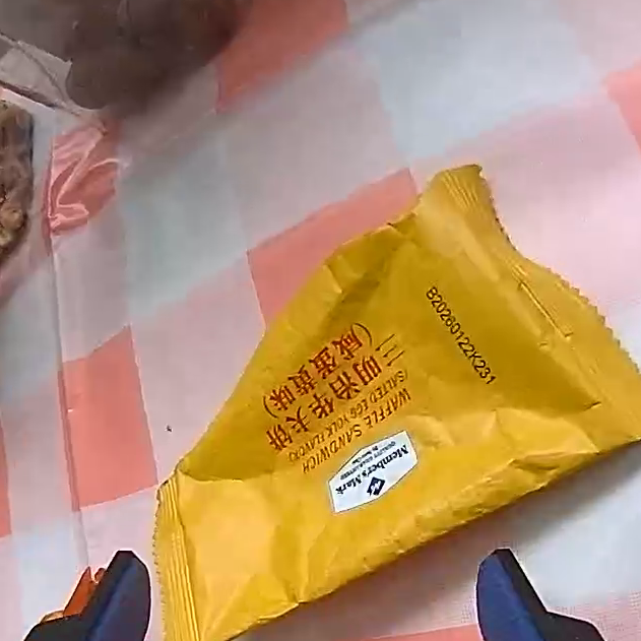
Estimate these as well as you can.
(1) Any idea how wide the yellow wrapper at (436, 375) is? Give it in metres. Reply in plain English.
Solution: The yellow wrapper at (436, 375) is approximately 0.067 metres in width.
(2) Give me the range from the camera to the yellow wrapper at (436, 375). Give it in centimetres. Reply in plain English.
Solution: From the viewpoint of this photo, the yellow wrapper at (436, 375) is 13.7 centimetres away.
